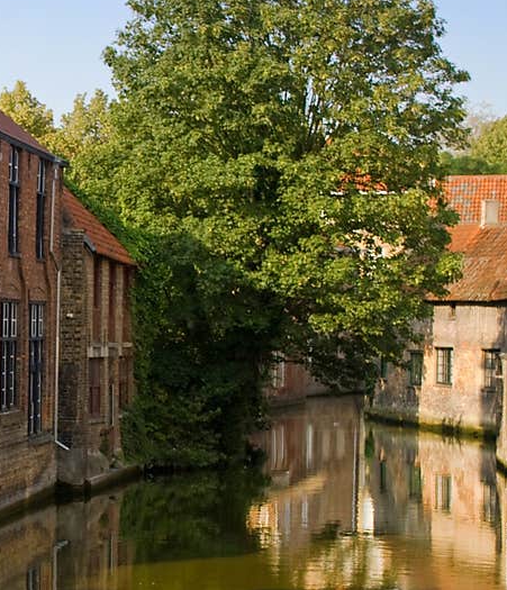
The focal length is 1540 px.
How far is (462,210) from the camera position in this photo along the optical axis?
63.9 metres

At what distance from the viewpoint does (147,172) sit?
37.2 m

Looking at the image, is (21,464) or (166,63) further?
(166,63)

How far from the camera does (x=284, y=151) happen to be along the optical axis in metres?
35.5

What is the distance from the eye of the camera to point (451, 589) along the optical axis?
21.9m

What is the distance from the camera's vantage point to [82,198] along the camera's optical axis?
37181 mm

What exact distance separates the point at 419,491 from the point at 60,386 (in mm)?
8317

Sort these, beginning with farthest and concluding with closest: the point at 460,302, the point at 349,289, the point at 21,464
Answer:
the point at 460,302 → the point at 349,289 → the point at 21,464

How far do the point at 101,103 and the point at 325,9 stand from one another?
133ft

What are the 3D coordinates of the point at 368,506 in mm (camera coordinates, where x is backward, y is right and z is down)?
(-31726, 2371, 4369)

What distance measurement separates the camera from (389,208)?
35172 mm

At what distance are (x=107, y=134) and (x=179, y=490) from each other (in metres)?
38.4

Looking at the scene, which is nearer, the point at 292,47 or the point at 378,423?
the point at 292,47

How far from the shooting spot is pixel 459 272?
36911 mm

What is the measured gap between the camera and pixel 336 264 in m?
34.9

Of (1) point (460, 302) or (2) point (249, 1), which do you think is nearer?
(2) point (249, 1)

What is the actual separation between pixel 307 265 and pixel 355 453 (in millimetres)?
10811

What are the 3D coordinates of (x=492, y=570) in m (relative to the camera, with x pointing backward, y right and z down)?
(-23.65, 3.70, 4.25)

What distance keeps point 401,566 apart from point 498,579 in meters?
1.68

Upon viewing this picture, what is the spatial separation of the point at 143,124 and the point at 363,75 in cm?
566

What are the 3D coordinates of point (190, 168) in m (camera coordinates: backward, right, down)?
(-35.89, -1.46, -2.95)

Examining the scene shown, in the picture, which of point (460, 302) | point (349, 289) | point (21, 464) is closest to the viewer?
point (21, 464)

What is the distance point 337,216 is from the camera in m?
35.0
